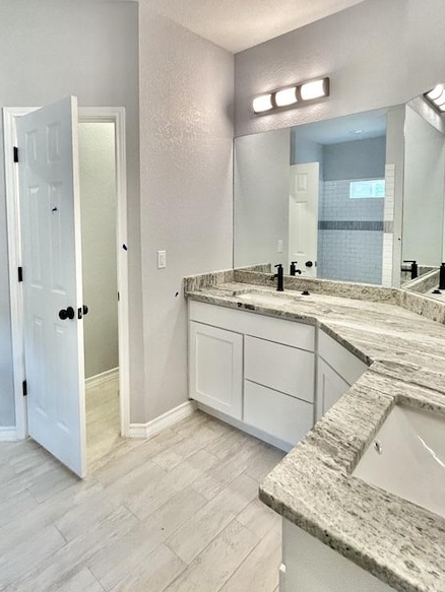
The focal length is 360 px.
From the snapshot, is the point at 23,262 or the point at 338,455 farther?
the point at 23,262

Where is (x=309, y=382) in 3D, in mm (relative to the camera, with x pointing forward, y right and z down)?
(2155, 467, 457)

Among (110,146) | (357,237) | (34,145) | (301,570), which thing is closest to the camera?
(301,570)

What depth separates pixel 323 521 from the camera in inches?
27.0

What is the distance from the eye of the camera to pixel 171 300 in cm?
249

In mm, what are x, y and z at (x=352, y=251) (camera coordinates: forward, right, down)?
(2459, 844, -322)

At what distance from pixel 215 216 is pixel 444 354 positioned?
171 centimetres

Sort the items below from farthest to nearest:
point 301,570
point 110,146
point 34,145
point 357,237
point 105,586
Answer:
point 110,146, point 357,237, point 34,145, point 105,586, point 301,570

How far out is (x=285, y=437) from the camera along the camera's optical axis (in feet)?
7.63

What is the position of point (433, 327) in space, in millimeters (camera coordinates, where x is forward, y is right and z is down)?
(1900, 1007, 127)

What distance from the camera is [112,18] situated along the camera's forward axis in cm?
191

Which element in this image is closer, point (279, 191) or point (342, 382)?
point (342, 382)

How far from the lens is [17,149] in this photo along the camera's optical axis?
1.99 meters

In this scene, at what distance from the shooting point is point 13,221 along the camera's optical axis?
208 centimetres

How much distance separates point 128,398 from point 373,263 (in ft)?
5.97

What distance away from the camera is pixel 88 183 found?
2.81m

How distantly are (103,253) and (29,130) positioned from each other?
4.25 feet

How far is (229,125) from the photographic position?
2.71 meters

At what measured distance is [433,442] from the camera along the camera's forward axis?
1.13 metres

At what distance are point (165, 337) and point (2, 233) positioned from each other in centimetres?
127

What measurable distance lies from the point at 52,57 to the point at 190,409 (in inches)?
102

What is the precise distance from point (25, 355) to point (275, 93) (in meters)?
2.52

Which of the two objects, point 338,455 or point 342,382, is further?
point 342,382
